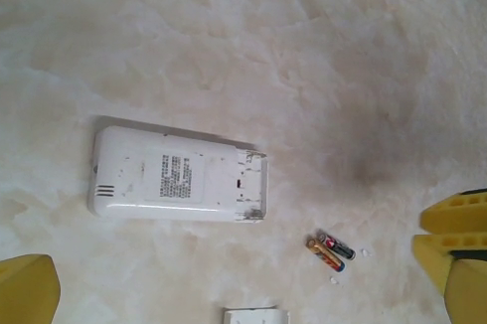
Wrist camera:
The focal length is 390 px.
**How far is the batteries at column 326, row 254 in front of your fingers, counting only the gripper's forward direction? Use inches.**
7.2 inches

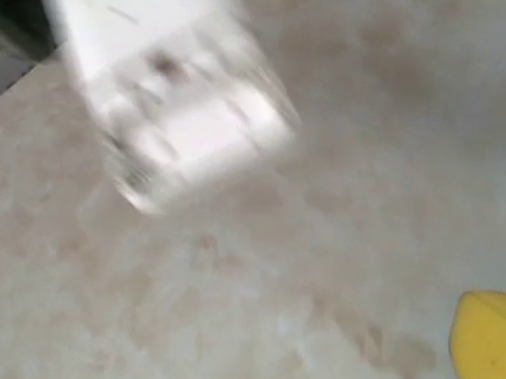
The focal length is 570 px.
**How far is the held remote at column 165, row 65 in front of your fingers, counting only the gripper's forward direction? Use inches.**
3.1 inches

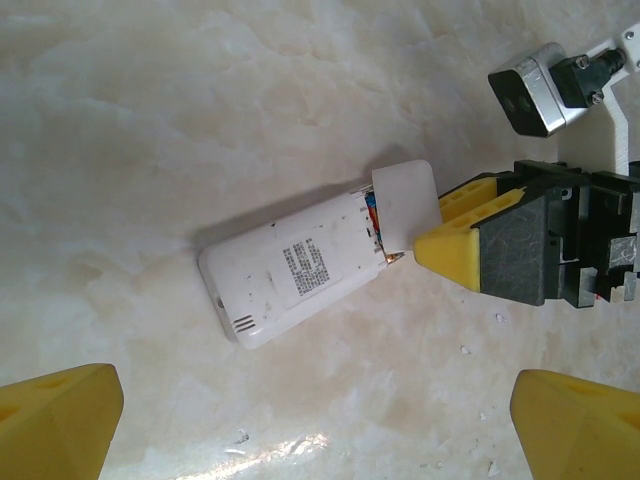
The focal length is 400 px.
**How far is the remote control at column 250, row 300 in front of your fingers, counting only the gripper's forward direction? Use inches.**
3.3 inches

